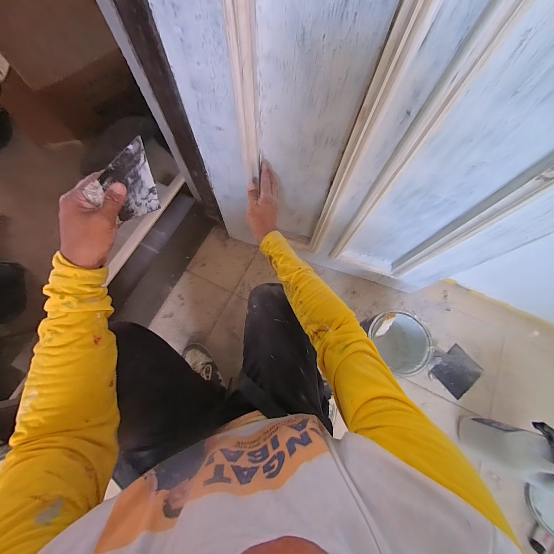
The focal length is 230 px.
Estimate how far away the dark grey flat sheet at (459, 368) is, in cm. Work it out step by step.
Edges: (435, 350), (472, 386)
True span: about 17.0 cm
Span in the image = sqrt((472 - 435)^2 + (386 - 350)^2) = 52 px
Depth = focal length * true span / span in the image = 230 * 17.0 / 52 = 75.2 cm
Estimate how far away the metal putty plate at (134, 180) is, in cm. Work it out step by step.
Edges: (131, 141), (154, 211)
True span: about 11.3 cm
Span in the image = sqrt((154 - 131)^2 + (211 - 141)^2) = 74 px
Depth = focal length * true span / span in the image = 230 * 11.3 / 74 = 35.1 cm
